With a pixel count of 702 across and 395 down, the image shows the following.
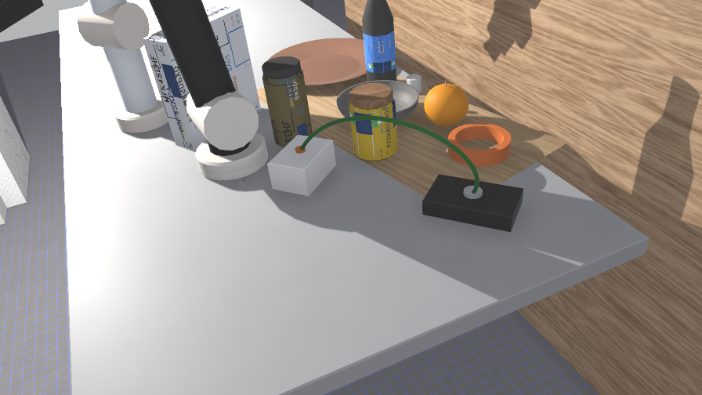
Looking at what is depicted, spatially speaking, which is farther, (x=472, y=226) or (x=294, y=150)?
(x=294, y=150)

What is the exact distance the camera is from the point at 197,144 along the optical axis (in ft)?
3.283

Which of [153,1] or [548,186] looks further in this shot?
[548,186]

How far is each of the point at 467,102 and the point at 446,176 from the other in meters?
0.204

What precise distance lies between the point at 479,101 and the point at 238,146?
91.0cm

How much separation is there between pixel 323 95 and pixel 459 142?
334 millimetres

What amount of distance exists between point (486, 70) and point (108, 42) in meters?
0.954

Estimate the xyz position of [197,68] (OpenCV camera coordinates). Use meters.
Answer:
(-0.222, -0.187, 0.822)

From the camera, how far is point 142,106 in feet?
3.542

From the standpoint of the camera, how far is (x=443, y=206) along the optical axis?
76.8 cm

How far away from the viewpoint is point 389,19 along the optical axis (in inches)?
41.76

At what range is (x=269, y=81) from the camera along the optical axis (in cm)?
91.3

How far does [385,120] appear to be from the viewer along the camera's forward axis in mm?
719

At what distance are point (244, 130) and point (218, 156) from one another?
0.067 m

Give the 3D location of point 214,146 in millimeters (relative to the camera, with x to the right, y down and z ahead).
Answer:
(-219, -82, 909)

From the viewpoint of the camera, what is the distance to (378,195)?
84.3cm

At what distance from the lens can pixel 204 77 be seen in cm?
83.2

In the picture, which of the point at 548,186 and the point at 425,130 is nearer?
the point at 425,130

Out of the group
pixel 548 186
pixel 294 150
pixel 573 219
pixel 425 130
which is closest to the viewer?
pixel 425 130

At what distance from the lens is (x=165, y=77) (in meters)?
0.942

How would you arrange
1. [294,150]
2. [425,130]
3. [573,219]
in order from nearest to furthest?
[425,130] < [573,219] < [294,150]

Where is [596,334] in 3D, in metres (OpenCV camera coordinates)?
(0.624, 0.347, 1.438)

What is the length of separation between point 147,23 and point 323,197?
0.488 metres
